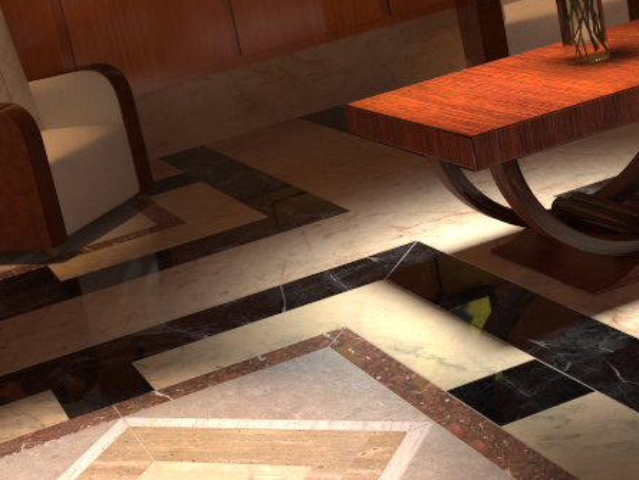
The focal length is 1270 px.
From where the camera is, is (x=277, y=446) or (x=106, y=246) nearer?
(x=277, y=446)

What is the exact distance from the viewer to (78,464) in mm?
3005

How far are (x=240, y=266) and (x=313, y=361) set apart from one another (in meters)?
0.92

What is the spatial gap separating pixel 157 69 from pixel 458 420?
339 cm

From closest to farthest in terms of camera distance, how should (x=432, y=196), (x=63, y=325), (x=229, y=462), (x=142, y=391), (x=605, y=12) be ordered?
(x=229, y=462) → (x=142, y=391) → (x=63, y=325) → (x=432, y=196) → (x=605, y=12)

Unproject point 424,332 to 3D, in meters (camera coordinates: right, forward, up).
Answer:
(0.27, 3.38, -0.24)

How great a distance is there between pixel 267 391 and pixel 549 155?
1.93 metres

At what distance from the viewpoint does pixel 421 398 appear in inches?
119

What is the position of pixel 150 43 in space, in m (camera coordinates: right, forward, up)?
(-0.79, 5.83, 0.91)

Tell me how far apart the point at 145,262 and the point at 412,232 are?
95cm

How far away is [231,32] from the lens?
19.7ft

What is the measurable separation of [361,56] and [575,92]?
3.12 meters

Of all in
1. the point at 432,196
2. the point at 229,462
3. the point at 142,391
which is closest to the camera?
the point at 229,462

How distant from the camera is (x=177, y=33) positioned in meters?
5.88

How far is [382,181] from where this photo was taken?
4.84 meters

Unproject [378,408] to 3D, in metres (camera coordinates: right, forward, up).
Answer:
(0.13, 3.01, -0.39)

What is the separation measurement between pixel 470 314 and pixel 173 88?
9.46ft

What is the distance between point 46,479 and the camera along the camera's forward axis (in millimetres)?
2963

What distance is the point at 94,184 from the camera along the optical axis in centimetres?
489

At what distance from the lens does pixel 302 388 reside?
10.5ft

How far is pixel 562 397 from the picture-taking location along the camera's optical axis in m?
2.90

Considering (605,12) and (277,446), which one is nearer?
(277,446)

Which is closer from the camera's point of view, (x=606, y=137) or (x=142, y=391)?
(x=142, y=391)
